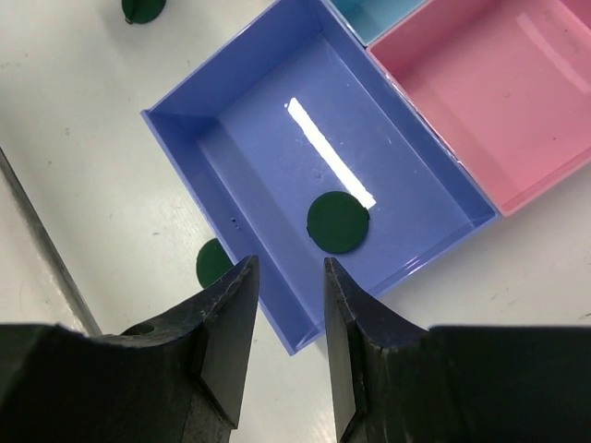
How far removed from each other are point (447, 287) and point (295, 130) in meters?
0.19

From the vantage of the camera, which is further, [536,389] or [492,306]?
[492,306]

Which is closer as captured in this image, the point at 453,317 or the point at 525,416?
the point at 525,416

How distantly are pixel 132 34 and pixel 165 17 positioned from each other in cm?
4.2

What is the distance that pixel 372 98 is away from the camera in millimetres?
318

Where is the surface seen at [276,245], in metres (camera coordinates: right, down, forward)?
(-0.025, 0.025, 0.329)

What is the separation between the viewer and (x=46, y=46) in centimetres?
41.7

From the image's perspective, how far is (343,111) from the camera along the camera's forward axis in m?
0.32

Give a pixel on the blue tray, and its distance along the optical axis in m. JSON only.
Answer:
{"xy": [196, 166], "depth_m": 0.311}

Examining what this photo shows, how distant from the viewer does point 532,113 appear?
0.29 m

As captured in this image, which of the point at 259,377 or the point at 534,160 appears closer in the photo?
the point at 534,160

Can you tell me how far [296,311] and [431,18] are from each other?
0.25 m

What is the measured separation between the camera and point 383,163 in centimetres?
31.2

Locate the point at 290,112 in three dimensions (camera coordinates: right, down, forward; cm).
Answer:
(-1.2, -9.9, 33.6)

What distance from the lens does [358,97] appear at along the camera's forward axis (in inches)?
12.66

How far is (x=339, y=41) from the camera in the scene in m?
0.30

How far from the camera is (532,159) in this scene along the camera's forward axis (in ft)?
0.93

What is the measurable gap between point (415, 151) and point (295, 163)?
105 millimetres
